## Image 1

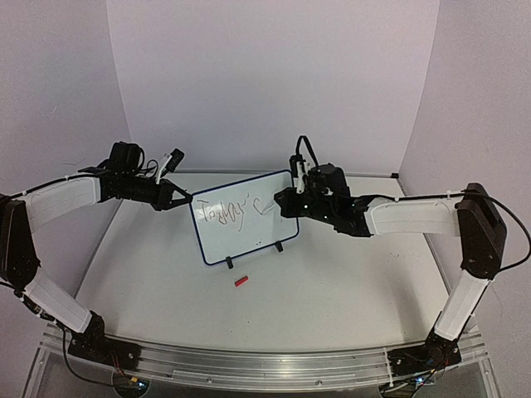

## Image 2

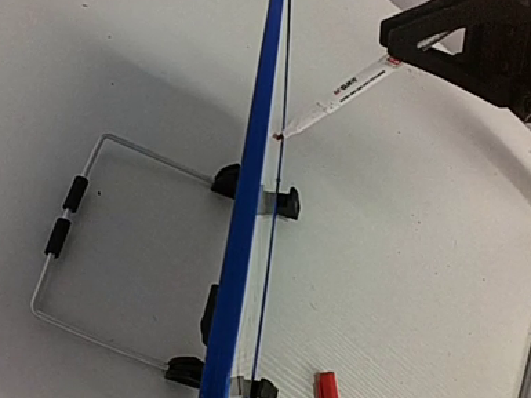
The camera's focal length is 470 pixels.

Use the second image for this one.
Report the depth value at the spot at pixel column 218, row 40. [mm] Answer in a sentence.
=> Relative to the camera, the spot at pixel column 218, row 40 sits at a depth of 482 mm.
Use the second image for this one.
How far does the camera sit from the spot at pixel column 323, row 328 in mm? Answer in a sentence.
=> From the lens, the spot at pixel column 323, row 328 is about 359 mm away.
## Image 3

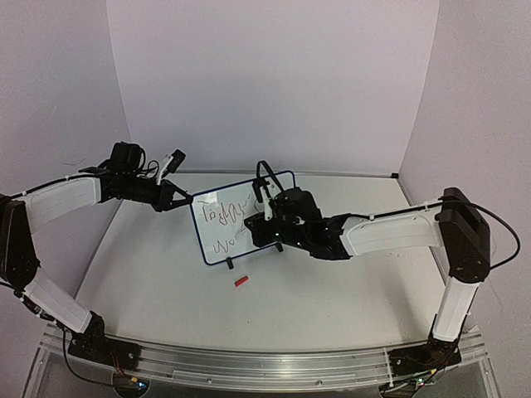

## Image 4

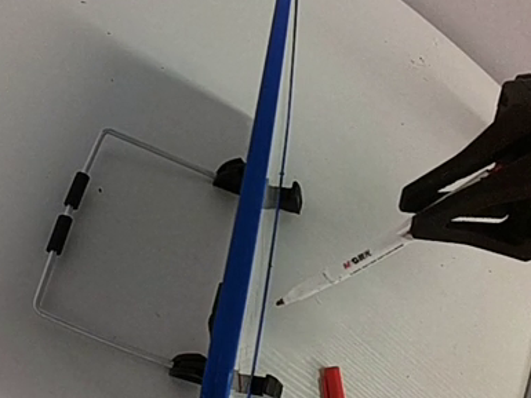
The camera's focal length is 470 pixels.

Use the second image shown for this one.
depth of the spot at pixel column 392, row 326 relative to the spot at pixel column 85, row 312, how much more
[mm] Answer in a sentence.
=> The distance from the camera to the spot at pixel column 392, row 326 exceeds that to the spot at pixel column 85, row 312 by 102 mm.
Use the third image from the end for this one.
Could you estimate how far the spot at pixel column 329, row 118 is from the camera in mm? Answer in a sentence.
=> Relative to the camera, the spot at pixel column 329, row 118 sits at a depth of 491 mm.
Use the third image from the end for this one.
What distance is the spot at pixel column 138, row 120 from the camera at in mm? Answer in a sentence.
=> The spot at pixel column 138, row 120 lies at roughly 384 mm from the camera.
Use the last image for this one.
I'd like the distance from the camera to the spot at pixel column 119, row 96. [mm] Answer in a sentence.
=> The camera's distance to the spot at pixel column 119, row 96 comes out to 382 mm.
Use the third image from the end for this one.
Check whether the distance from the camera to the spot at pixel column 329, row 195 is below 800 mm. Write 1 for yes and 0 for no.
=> 1
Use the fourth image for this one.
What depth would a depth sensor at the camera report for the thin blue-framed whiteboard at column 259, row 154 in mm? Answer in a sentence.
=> The scene depth at the thin blue-framed whiteboard at column 259, row 154 is 122 mm.
